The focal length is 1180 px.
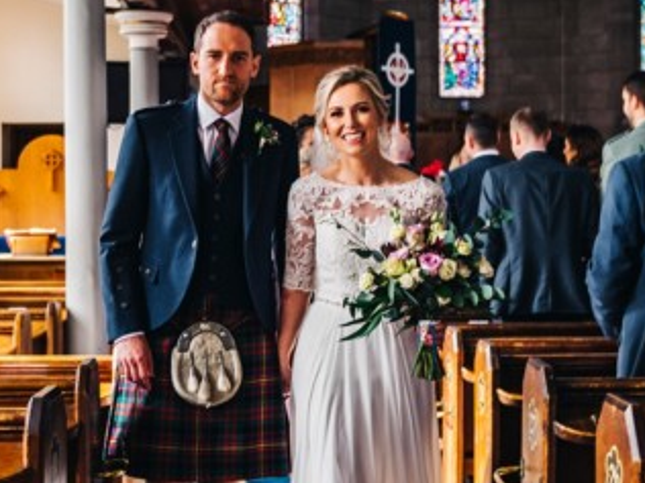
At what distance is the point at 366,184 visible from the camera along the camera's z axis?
3.40m

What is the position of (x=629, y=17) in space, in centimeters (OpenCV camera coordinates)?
(484, -354, 1871)

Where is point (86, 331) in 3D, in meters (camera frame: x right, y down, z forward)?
(-1.38, 0.53, 6.89)

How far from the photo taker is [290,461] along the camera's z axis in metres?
3.34

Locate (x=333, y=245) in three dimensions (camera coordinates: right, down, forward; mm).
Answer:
(31, 11, 3385)

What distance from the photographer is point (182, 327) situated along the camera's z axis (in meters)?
3.24

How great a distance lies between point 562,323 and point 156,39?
6.66 metres

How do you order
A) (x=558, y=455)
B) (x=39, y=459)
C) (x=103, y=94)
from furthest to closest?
(x=103, y=94)
(x=558, y=455)
(x=39, y=459)

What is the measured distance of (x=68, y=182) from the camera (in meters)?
7.44

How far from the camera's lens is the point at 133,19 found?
1082cm

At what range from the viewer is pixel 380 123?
342 cm

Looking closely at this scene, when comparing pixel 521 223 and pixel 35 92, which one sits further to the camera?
pixel 35 92

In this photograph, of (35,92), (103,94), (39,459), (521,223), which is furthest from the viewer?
(35,92)

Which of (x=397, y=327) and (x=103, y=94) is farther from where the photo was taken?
(x=103, y=94)

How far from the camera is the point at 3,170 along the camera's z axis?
1421 centimetres

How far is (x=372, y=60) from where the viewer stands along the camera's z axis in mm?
13341

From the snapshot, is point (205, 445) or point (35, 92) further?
point (35, 92)

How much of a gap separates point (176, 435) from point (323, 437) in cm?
42

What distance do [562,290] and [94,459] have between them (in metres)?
2.97

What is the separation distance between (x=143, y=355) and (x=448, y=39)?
55.6 ft

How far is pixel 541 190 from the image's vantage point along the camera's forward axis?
18.2 ft

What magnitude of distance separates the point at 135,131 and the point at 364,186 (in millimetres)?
671

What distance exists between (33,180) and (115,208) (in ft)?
35.7
